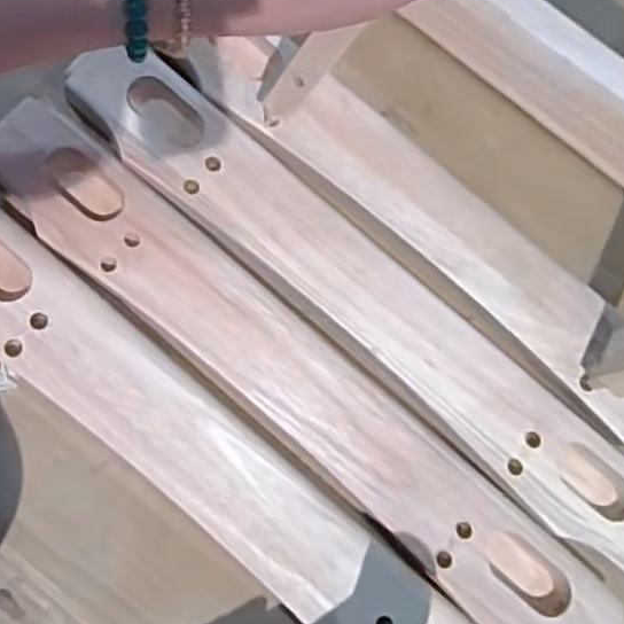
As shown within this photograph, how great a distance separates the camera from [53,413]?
0.475m

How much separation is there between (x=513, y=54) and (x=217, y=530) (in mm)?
377

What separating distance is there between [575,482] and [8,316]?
1.249 ft

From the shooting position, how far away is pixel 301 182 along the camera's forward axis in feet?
1.728

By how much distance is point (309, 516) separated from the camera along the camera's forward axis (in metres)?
0.483

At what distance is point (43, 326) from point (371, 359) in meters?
0.207

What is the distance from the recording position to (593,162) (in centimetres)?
60.6

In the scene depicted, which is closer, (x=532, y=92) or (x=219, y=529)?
(x=219, y=529)

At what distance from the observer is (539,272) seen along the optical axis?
0.575 m

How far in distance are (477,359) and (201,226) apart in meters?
0.198

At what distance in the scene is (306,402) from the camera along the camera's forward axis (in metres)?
0.497

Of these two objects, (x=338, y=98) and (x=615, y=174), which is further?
(x=615, y=174)

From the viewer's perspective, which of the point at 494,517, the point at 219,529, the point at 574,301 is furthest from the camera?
the point at 574,301

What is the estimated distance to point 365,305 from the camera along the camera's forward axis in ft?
1.713

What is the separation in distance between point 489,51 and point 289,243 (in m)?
0.206

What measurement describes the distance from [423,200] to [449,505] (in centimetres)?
19.8

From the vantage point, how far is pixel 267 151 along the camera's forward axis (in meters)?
0.524

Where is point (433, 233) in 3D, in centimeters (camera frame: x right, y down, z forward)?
(7.8, -5.4, 54.9)

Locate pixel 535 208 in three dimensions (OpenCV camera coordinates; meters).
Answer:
(0.155, -0.075, 0.593)

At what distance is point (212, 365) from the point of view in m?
0.487

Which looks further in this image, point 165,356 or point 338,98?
point 338,98

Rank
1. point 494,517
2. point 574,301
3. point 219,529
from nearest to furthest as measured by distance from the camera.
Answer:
point 219,529 → point 494,517 → point 574,301

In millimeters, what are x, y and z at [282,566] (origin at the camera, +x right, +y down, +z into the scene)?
(-20, 147, 471)
